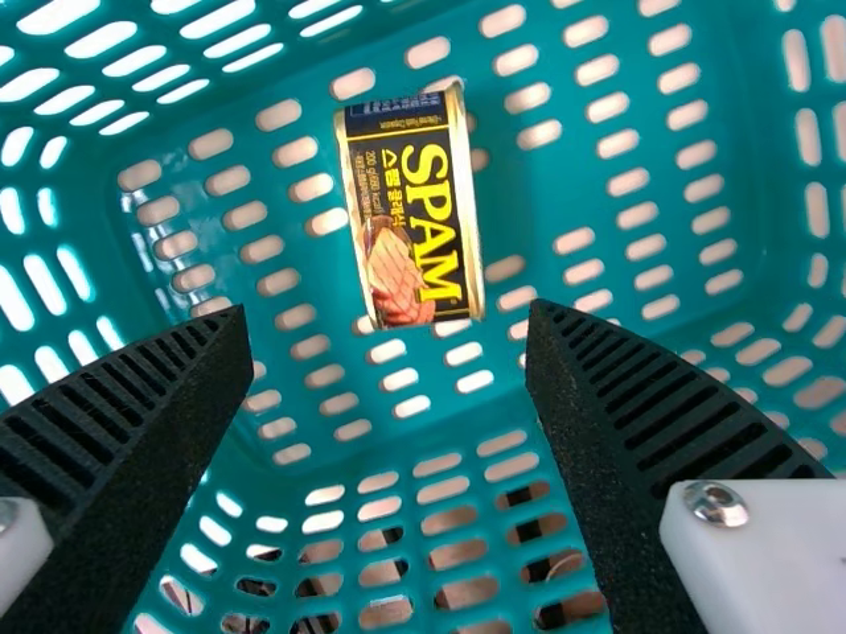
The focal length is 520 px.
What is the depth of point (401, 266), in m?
0.210
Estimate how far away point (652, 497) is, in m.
0.075
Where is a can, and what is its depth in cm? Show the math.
Position in the image: (403, 148)
Edges: (397, 98), (432, 321)
Size in pixels = sqrt((432 - 397)^2 + (321 - 98)^2) = 226 px
Physical size: about 9.0 cm
Depth = focal length * physical size / size in pixels = 520 * 9.0 / 226 = 20.7 cm
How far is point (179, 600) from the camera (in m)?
0.214
